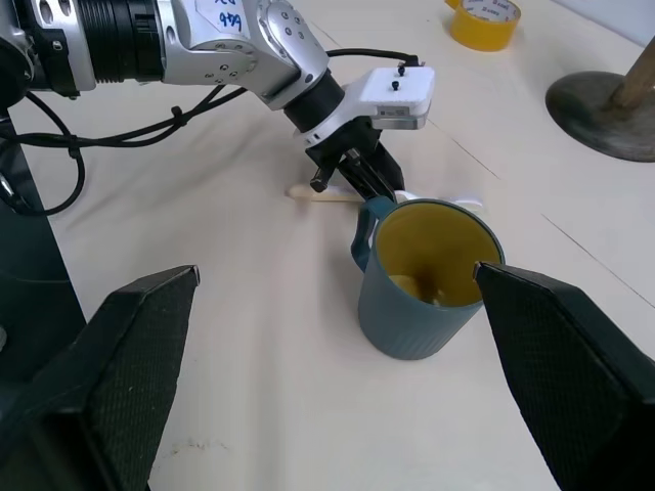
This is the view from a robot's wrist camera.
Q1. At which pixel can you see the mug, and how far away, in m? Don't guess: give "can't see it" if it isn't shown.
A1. x=425, y=276, 0.31 metres

